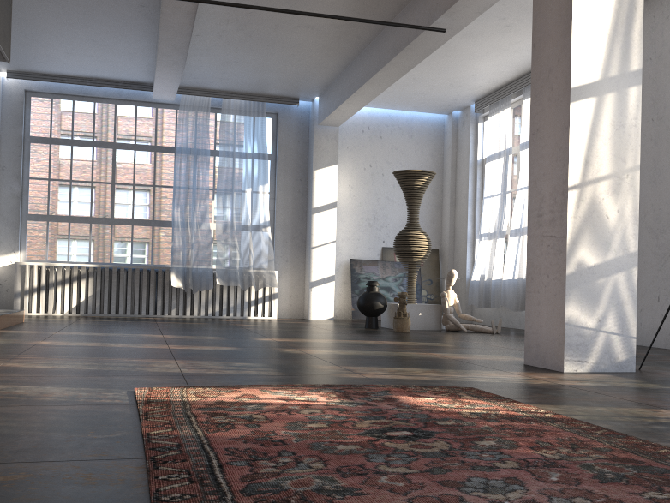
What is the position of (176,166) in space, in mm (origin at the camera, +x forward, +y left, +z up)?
(13310, 2761, 1469)

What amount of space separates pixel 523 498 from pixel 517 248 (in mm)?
10086

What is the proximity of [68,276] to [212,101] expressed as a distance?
12.9ft

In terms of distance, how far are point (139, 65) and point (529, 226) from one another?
816 centimetres

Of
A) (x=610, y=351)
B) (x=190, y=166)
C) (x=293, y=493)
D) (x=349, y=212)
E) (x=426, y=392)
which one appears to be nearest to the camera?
(x=293, y=493)

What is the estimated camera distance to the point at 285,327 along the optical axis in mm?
10495

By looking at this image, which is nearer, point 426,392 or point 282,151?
point 426,392

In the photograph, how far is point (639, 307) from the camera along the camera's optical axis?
8.57m

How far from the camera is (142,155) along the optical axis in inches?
524

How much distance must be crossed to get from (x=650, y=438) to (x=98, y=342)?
17.5 feet

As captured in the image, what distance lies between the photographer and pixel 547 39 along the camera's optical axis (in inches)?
226

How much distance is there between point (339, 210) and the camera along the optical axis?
46.5 feet

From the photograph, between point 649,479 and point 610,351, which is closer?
point 649,479

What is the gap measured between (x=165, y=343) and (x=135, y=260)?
6.43 metres

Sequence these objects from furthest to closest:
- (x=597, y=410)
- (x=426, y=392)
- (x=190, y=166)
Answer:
(x=190, y=166) > (x=426, y=392) > (x=597, y=410)

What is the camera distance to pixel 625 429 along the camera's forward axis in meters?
3.02

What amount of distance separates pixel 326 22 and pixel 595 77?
5125 mm

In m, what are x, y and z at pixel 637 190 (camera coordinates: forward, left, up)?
(5.50, -2.20, 0.44)

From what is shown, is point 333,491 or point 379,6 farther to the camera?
point 379,6

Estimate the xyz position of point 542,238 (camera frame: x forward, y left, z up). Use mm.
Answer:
(5656, -1555, 96)

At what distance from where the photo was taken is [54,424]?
2850 millimetres

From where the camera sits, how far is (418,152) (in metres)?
14.6

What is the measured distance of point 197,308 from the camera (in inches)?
516
